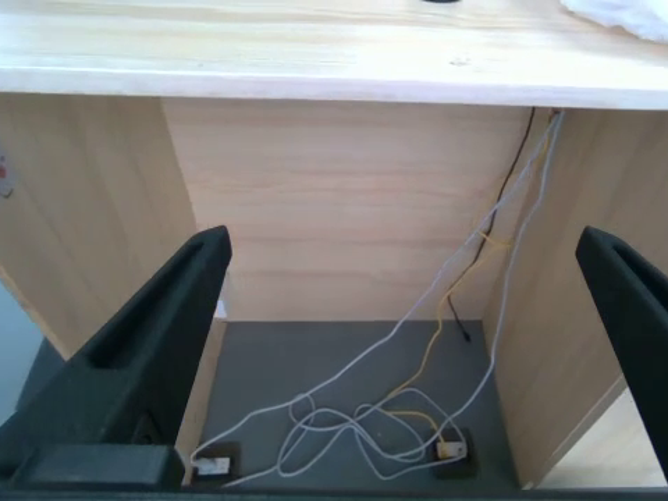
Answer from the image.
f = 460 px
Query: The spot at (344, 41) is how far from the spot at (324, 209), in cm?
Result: Around 66.6 centimeters, point to point.
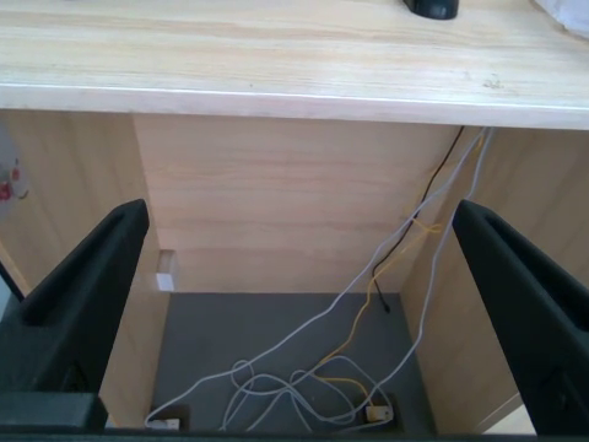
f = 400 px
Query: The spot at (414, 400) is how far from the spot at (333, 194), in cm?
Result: Around 61.6 centimeters, point to point.
